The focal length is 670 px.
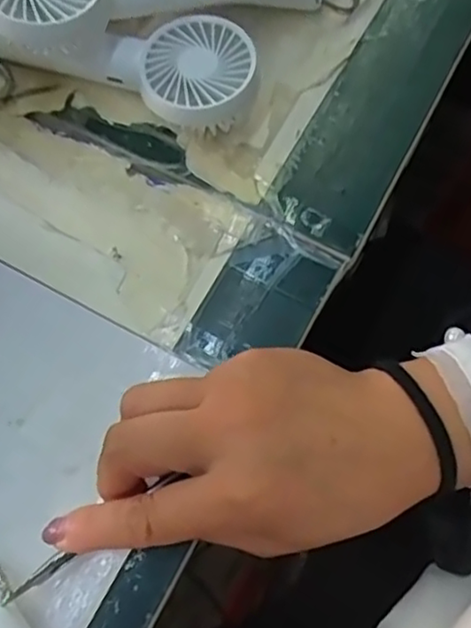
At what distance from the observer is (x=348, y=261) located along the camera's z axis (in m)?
0.319

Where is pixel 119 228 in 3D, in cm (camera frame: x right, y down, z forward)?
(-5.6, -4.1, 32.3)

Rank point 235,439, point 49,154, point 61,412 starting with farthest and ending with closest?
point 49,154 → point 61,412 → point 235,439

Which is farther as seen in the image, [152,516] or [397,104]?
[397,104]

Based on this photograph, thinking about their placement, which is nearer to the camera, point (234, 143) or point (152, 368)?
point (152, 368)

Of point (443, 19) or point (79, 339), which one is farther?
point (443, 19)

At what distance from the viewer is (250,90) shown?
0.320m

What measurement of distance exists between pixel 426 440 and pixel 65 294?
0.574 feet

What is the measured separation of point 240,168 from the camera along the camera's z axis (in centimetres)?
33.4

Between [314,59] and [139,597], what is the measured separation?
27.6 centimetres

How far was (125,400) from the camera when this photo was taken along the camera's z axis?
257 mm

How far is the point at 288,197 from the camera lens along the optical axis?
0.330 metres

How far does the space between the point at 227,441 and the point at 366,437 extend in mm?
53

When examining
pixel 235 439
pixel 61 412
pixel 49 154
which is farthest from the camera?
pixel 49 154

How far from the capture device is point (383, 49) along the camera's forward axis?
0.356 meters

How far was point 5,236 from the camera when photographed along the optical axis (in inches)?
12.76

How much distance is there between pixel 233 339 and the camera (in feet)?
1.008

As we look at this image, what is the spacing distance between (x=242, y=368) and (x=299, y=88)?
17.1cm

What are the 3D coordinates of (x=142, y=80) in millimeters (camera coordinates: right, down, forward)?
(-44, -111, 318)

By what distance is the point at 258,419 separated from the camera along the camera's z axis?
236mm

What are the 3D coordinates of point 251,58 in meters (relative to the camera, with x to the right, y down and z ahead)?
(0.008, -0.121, 0.317)

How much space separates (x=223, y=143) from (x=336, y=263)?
0.085 metres

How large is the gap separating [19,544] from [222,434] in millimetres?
108
